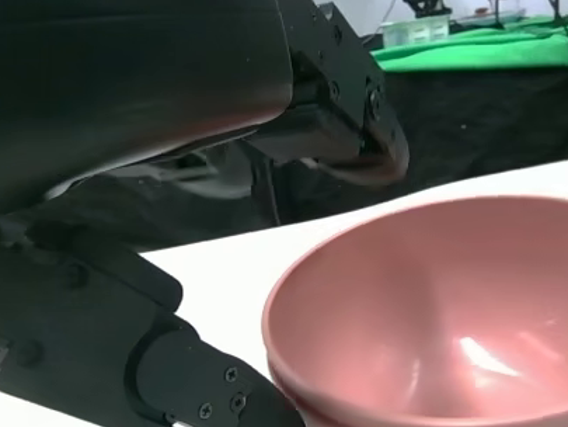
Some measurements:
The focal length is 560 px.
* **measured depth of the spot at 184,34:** 0.074 m
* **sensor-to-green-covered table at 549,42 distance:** 0.835 m
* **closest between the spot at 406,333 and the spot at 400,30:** the spot at 406,333
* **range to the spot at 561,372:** 0.181 m
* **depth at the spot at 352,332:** 0.202 m
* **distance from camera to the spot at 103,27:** 0.066 m
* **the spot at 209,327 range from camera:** 0.318 m
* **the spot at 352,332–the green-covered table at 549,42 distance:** 0.793 m
